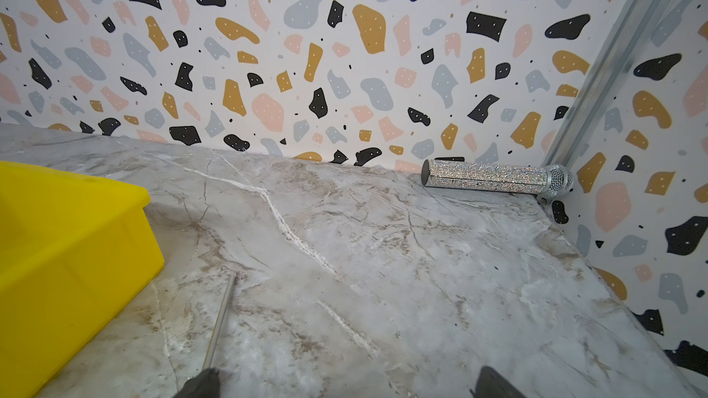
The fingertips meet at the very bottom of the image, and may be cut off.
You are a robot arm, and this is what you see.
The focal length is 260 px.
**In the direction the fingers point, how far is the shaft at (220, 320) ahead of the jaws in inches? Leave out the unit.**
3.7

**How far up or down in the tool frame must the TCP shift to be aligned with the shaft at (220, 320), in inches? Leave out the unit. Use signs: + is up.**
-2.5

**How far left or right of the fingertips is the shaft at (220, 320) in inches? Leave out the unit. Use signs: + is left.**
+3.9

